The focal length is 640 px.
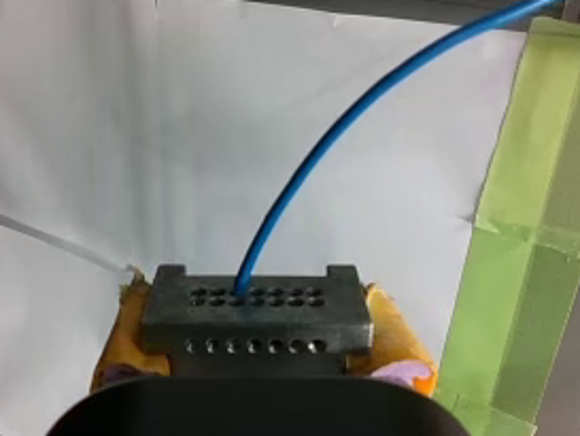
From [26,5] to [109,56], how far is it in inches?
2.58

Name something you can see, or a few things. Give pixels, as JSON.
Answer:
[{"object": "connector", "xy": [256, 307]}]

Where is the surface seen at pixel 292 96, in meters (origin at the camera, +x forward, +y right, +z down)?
(0.332, 0.001, -0.063)

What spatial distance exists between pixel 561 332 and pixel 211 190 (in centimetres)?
19.7

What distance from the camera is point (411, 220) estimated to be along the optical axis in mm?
326

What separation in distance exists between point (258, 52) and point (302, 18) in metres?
0.029

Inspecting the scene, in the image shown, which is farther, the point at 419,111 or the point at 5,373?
the point at 5,373

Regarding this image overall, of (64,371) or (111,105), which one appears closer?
(111,105)

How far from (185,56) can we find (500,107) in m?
0.165

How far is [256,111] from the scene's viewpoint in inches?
13.50

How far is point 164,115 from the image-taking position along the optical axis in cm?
36.8

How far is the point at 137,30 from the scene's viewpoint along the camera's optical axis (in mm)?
357

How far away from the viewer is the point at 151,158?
38.3 centimetres

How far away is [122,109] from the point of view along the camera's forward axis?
0.380 meters

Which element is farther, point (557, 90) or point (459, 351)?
point (459, 351)

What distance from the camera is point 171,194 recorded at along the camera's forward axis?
386 mm

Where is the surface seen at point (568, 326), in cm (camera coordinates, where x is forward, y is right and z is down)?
(31.3, 13.1, 5.1)

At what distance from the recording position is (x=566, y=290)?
1.011 feet
